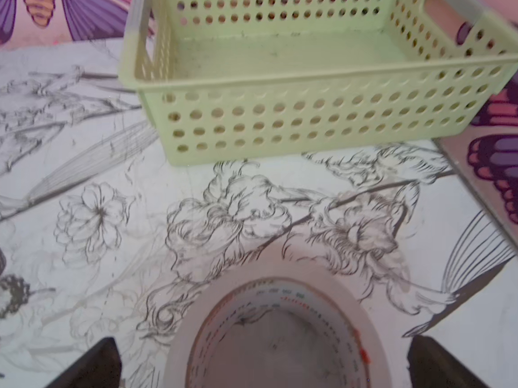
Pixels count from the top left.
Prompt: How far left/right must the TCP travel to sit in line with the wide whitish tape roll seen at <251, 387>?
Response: 9 mm left

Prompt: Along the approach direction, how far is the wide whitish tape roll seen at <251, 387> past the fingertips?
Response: 39 mm

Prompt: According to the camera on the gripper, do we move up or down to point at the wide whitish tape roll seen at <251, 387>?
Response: down

